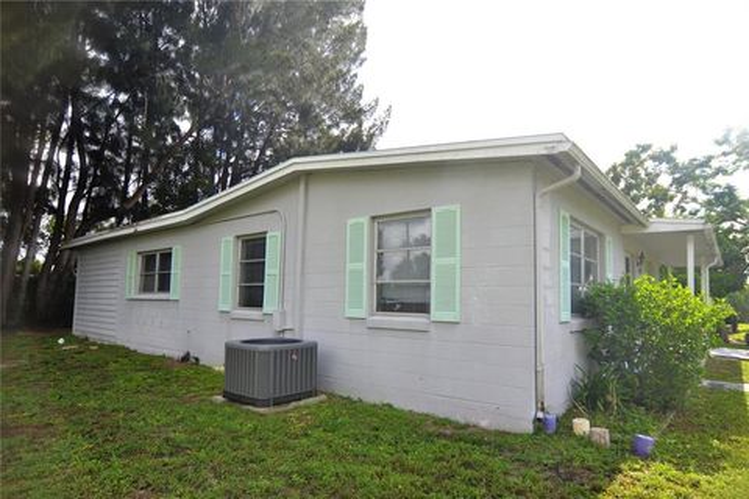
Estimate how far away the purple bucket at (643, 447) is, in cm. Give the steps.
Edges: (643, 434), (643, 457)
Physical size ≈ 19.5 cm
Apparent size = 457 - 434 = 23 px
Focal length ≈ 460 px
Depth = focal length × physical size / apparent size = 460 × 19.5 / 23 = 390.0 cm
